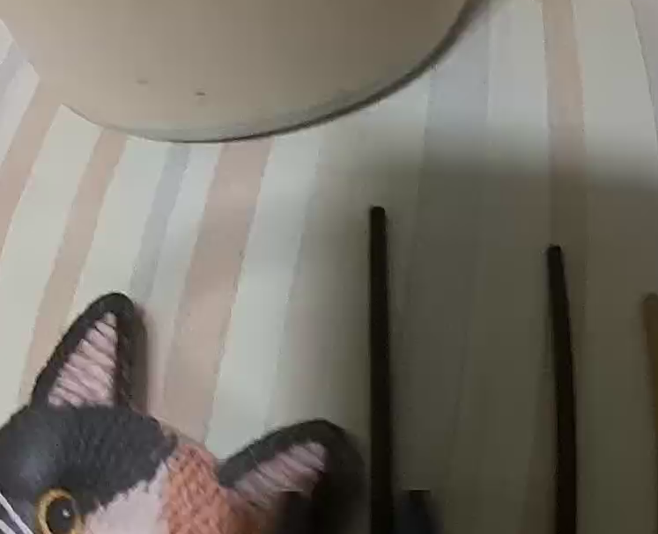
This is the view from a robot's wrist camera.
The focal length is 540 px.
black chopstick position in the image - (379, 385)
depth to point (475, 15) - 17.5 centimeters
